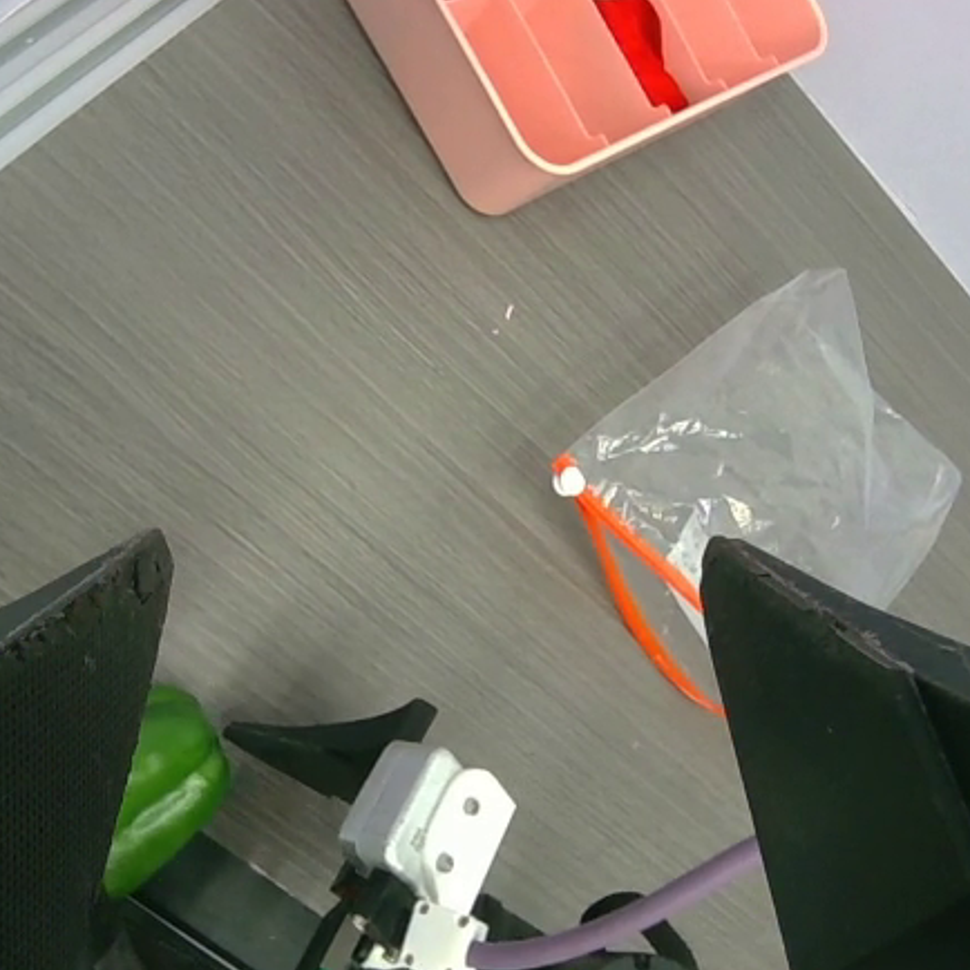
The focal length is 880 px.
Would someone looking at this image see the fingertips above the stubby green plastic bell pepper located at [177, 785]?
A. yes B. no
A

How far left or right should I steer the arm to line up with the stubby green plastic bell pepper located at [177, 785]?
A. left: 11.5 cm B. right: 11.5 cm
A

